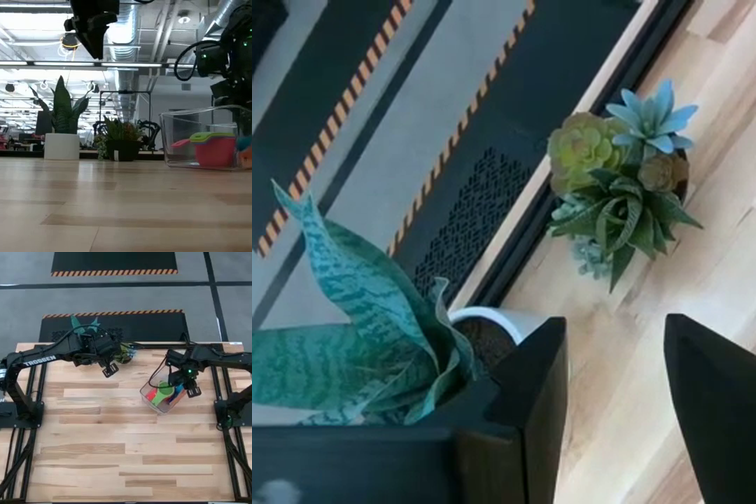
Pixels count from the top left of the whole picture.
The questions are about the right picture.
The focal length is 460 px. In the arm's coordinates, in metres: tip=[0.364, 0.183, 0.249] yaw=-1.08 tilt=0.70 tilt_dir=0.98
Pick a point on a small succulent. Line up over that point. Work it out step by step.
Small succulent: at (626, 182)
Spot straight below the gripper: (714, 363)
Offset right in the picture ≈ -0.033 m
Offset up in the picture ≈ 0.107 m
Picture right, in the arm's axes = (cos(yaw), sin(yaw)) = (cos(-1.08), sin(-1.08)) = (0.471, -0.882)
Picture up, in the arm's axes = (-sin(yaw), cos(yaw)) = (0.882, 0.471)
Move = offset right × picture right + offset up × picture up = -0.033 × (0.471, -0.882) + 0.107 × (0.882, 0.471) = (0.079, 0.080) m
Goal = tip + move = (0.364, 0.183) + (0.079, 0.080) = (0.443, 0.263) m
Distance to move = √(0.079² + 0.080²) = 0.112 m
Lined up before the move (within 0.02 m)? 0.112 ≥ 0.02, so no
